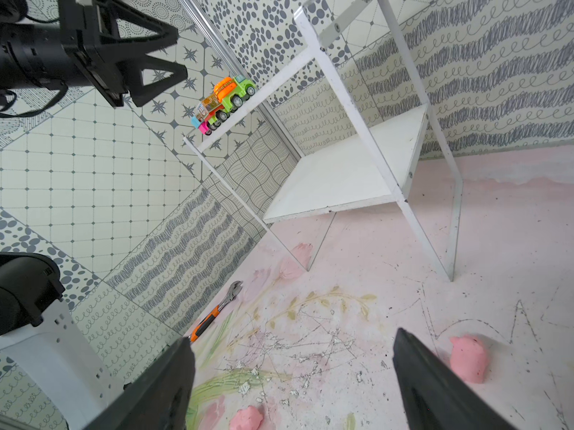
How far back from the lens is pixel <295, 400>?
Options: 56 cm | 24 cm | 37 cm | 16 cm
37 cm
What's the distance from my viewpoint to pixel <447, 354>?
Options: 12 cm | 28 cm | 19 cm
28 cm
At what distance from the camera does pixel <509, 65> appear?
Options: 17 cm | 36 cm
36 cm
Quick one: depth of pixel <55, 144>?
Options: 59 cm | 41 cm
59 cm
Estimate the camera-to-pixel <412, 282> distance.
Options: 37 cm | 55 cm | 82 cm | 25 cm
37 cm
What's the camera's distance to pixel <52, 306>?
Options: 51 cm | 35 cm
35 cm
